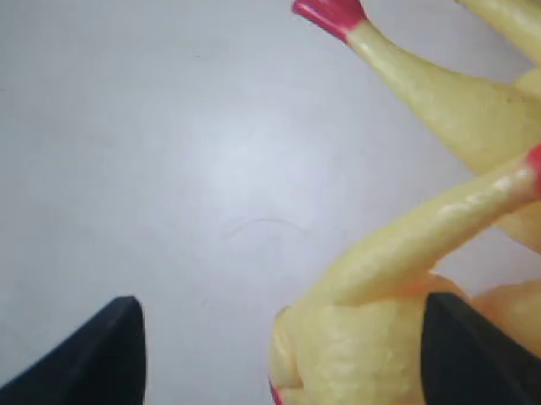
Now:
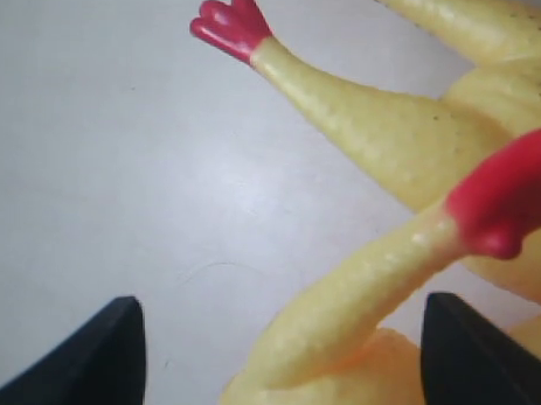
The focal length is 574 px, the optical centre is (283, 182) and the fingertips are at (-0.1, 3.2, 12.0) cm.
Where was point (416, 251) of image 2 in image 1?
[495, 194]
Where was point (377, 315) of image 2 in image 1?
[446, 249]
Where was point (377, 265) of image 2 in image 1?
[457, 205]
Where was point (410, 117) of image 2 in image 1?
[487, 97]
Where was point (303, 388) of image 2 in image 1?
[368, 306]
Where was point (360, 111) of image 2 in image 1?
[443, 89]
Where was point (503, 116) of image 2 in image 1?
out of view
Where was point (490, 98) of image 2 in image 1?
out of view
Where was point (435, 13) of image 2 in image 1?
[509, 17]
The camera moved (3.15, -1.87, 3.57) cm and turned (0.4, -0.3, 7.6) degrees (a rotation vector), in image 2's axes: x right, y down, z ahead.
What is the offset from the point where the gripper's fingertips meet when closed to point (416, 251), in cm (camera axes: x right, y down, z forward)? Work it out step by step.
In image 1: (495, 194)
Lens distortion: small
Without the rotation = (495, 194) rotated by (-0.4, 0.3, -7.6) degrees = (498, 170)
Shift in x = 498 - 416 = 82 px
Pixels from centre = 498 - 283 = 215 px
Depth = (focal length × move right - pixels from centre × move ahead) / shift = (574 × 3.15 - 215 × 3.57) / 82 = (1808.1 - 767.55) / 82 = 1040.55 / 82 = 12.7 cm
Right of the camera = (x - centre x) × depth / focal length = (416 - 283) × 12.7 / 574 = 2.9 cm
Down from the camera = (y - centre y) × depth / focal length = (251 - 182) × 12.7 / 574 = 1.5 cm
Offset = (right, down, depth) - fingertips = (2.9, 1.5, 12.7) - (-0.1, 3.2, 12.0) = (3.0, -1.7, 0.7) cm
Between the fingers? maybe
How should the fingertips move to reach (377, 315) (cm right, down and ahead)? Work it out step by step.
In image 1: (446, 249)
Lens distortion: small
Without the rotation = (446, 249) rotated by (-0.4, 0.3, -7.6) degrees = (457, 231)
Shift in y = 231 - 315 = -84 px
Pixels from centre = 231 - 182 = 49 px
Depth = (focal length × move down - pixels from centre × move ahead) / shift = (574 × (-1.87) - 49 × 3.57) / (-84) = (-1073.38 - 174.93) / (-84) = -1248.31 / (-84) = 14.9 cm
Right of the camera = (x - centre x) × depth / focal length = (377 - 283) × 14.9 / 574 = 2.4 cm
Down from the camera = (y - centre y) × depth / focal length = (315 - 182) × 14.9 / 574 = 3.5 cm
Offset = (right, down, depth) - fingertips = (2.4, 3.5, 14.9) - (-0.1, 3.2, 12.0) = (2.5, 0.3, 2.9) cm
Between the fingers? no
